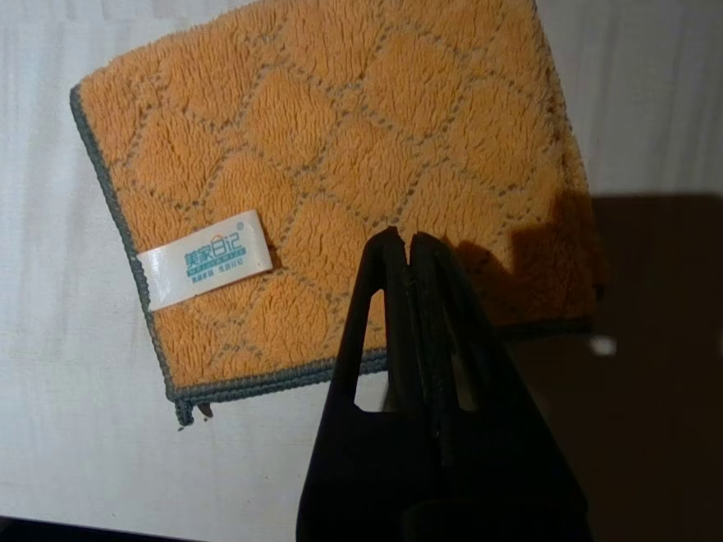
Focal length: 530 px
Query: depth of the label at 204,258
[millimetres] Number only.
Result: 190
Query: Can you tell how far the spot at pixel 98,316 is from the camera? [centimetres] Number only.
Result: 21.9
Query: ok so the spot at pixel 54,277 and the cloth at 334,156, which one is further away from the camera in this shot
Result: spot at pixel 54,277
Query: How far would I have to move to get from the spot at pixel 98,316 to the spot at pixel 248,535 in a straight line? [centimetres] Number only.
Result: 10.9
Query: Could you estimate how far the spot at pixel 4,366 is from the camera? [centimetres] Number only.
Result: 22.9
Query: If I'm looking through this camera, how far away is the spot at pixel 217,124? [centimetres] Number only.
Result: 18.7
